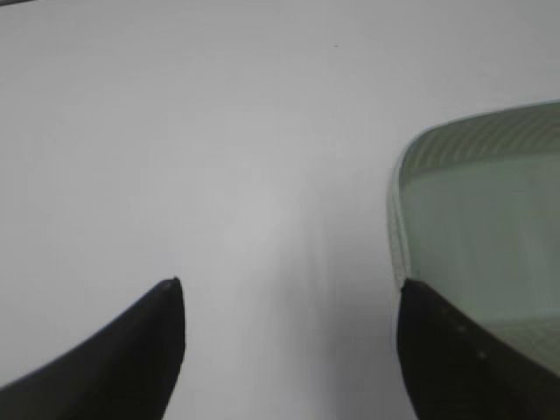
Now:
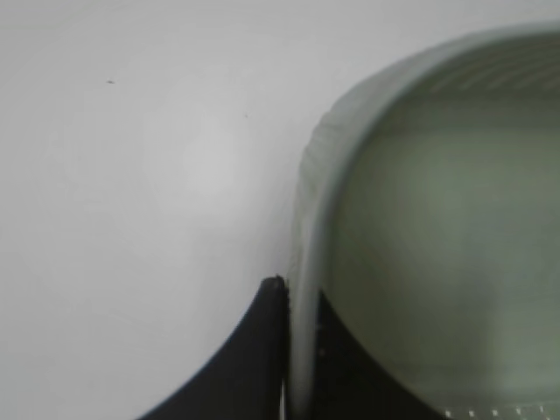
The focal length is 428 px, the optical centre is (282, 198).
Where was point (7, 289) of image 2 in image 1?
[106, 315]
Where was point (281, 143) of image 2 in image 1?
[336, 182]
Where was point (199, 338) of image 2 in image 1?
[270, 358]
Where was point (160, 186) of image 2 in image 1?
[234, 223]
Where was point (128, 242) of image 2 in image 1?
[207, 272]
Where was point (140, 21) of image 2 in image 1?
[218, 89]
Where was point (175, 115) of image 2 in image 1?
[246, 162]
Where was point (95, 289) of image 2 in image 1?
hidden
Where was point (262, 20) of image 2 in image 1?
[316, 83]
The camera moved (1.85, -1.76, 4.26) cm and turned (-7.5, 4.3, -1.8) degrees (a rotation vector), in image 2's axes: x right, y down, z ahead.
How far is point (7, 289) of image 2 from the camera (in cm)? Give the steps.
Match in image 1: (106, 315)
Lens distortion: small
Corrected for the turn = (106, 315) rotated by (7.5, -4.3, 1.8) degrees = (70, 253)
Shift in x = 70 - 7 = 63 px
Pixels from centre = 70 - 282 = -212 px
Depth = (focal length × move right - pixels from centre × move ahead) / shift = (428 × 1.85 - (-212) × 4.26) / 63 = (791.8 - (-903.12)) / 63 = 1694.92 / 63 = 26.9 cm
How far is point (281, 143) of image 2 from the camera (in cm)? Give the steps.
Match in image 1: (336, 182)
Lens distortion: small
Corrected for the turn = (336, 182) rotated by (7.5, -4.3, 1.8) degrees = (305, 127)
Shift in x = 305 - 281 = 24 px
Pixels from centre = 305 - 282 = 23 px
Depth = (focal length × move right - pixels from centre × move ahead) / shift = (428 × 1.85 - 23 × 4.26) / 24 = (791.8 - 97.98) / 24 = 693.82 / 24 = 28.9 cm
